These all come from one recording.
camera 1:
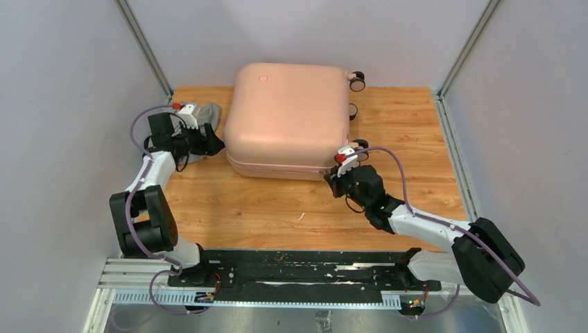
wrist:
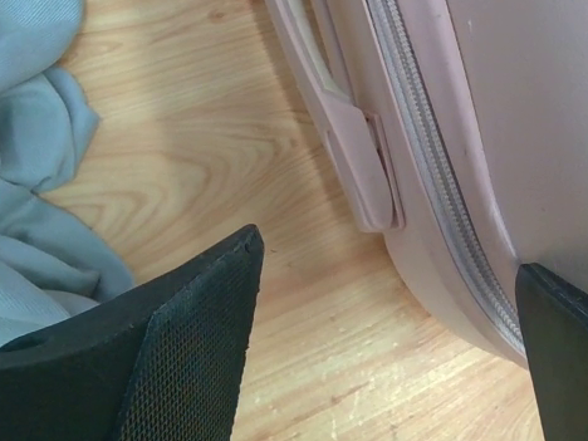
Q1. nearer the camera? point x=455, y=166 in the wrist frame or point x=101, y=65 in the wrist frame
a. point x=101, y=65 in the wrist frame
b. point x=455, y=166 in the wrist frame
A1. b

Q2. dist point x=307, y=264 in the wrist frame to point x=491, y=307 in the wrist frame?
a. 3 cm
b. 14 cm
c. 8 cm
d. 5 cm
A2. b

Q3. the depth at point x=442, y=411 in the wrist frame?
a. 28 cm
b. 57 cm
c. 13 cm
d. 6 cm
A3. a

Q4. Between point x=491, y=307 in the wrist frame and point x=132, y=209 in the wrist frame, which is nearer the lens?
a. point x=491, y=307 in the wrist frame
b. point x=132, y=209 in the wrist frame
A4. a

